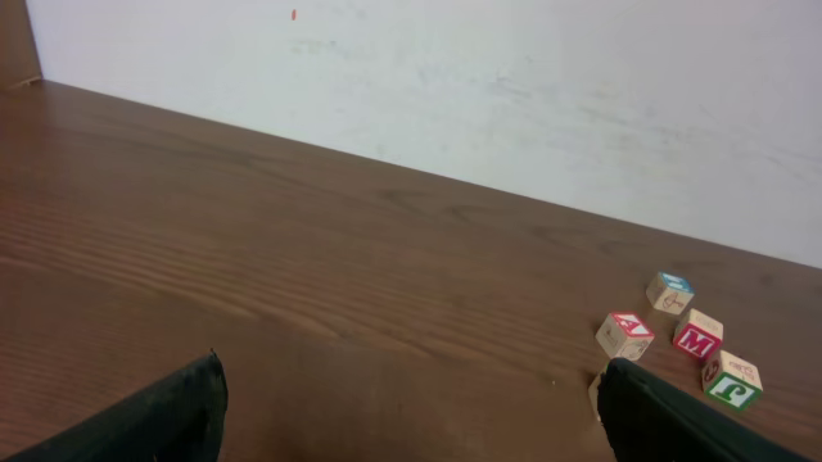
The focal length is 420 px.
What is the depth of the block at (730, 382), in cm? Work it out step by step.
Physical span ~ 3.9 cm
Edges: (722, 401), (742, 360)
Span in the image = sqrt((742 - 722)**2 + (401 - 360)**2) = 46 px
Depth = focal length * physical span / span in the image = 420 * 3.9 / 46 = 35.6 cm
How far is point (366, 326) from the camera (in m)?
0.329
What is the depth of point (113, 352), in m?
0.261
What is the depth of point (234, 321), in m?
0.303
